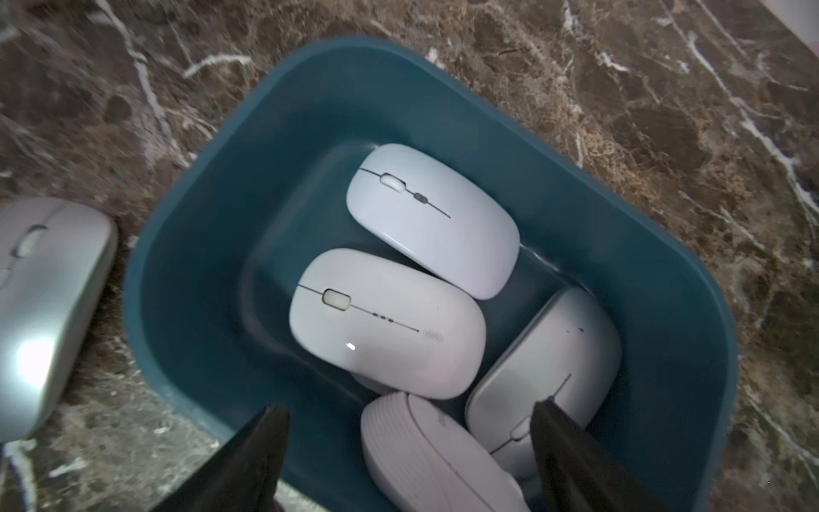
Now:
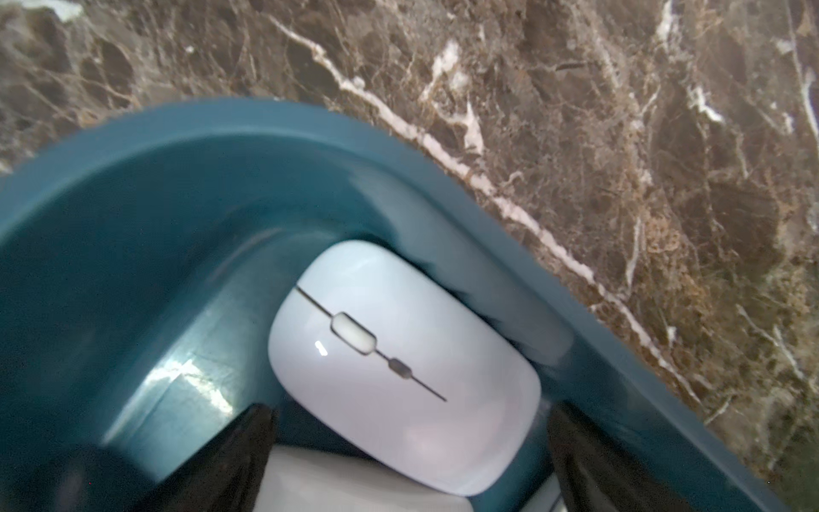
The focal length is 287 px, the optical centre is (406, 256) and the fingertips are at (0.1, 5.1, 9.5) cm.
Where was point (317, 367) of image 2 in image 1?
[373, 201]
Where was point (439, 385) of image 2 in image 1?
[445, 208]
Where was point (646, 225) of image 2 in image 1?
[585, 139]
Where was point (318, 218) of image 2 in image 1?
[365, 136]
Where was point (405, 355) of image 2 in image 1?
[423, 191]
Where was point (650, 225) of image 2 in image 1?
[588, 138]
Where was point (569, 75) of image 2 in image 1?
[508, 56]
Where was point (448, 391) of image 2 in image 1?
[451, 212]
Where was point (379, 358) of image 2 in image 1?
[408, 193]
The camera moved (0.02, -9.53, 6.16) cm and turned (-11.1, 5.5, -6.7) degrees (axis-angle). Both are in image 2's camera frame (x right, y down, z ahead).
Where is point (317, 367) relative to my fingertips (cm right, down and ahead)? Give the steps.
Match in image 1: (373, 201)
Lens distortion: small
With the camera's turn undone = (373, 201) rotated by (11.1, -5.5, 6.7) degrees = (352, 134)
Parallax in y = 134 - 367 = -233 px
Pixels from centre = 134 - 256 = -122 px
Depth = (focal length · move down - pixels from centre · move ahead) / parallax = (287 · (-9.53) - (-122) · 6.16) / (-233) = (-2735.11 - (-751.52)) / (-233) = -1983.59 / (-233) = 8.5 cm
Right of the camera ≈ -2.7 cm
Down from the camera ≈ 3.1 cm
From the fingertips = (right, down, depth) - fingertips = (-2.7, 3.1, 8.5) - (0.1, 5.1, 9.5) = (-2.8, -2.0, -1.0) cm
If I closed now, would that point be between the fingertips? no
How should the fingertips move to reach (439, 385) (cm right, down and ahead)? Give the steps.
Match in image 1: (445, 208)
Lens distortion: small
With the camera's turn undone = (445, 208) rotated by (11.1, -5.5, 6.7) degrees = (427, 153)
Parallax in y = 153 - 385 = -232 px
Pixels from centre = 153 - 256 = -103 px
Depth = (focal length · move down - pixels from centre · move ahead) / parallax = (287 · (-9.53) - (-103) · 6.16) / (-232) = (-2735.11 - (-634.48)) / (-232) = -2100.63 / (-232) = 9.1 cm
Right of the camera ≈ 1.0 cm
Down from the camera ≈ 3.8 cm
From the fingertips = (right, down, depth) - fingertips = (1.0, 3.8, 9.1) - (0.1, 5.1, 9.5) = (0.9, -1.3, -0.4) cm
If I closed now, would that point be between the fingertips? maybe
